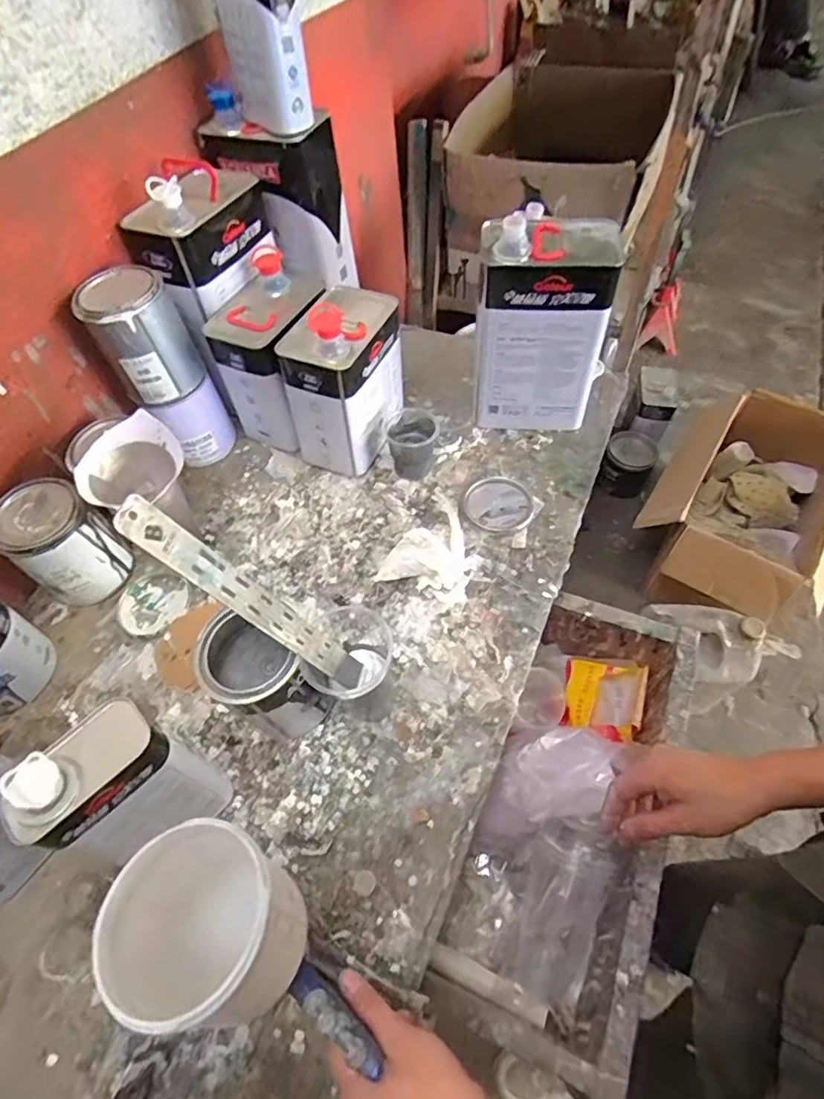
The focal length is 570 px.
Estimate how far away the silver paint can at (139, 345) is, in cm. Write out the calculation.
Edge pixels: (98, 272), (185, 398)
Real span: about 19.7 cm
Span in the image = sqrt((185 - 98)^2 + (398 - 272)^2) = 153 px
Distance = focal length * real span / span in the image = 570 * 19.7 / 153 = 73.4 cm
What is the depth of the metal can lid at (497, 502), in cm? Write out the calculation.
Edge pixels: (460, 506), (535, 506)
Real span: about 10.4 cm
Span in the image = 535 - 460 = 75 px
Distance = focal length * real span / span in the image = 570 * 10.4 / 75 = 79.0 cm
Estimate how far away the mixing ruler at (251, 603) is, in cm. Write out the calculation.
Edge pixels: (119, 508), (360, 678)
Real span: about 25.2 cm
Span in the image = sqrt((360 - 119)^2 + (678 - 508)^2) = 295 px
Distance = focal length * real span / span in the image = 570 * 25.2 / 295 = 48.7 cm
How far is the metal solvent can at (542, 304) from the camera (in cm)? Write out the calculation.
Edge pixels: (537, 202), (525, 431)
Real span: about 31.2 cm
Span in the image = sqrt((537 - 525)^2 + (431 - 202)^2) = 229 px
Distance = focal length * real span / span in the image = 570 * 31.2 / 229 = 77.7 cm
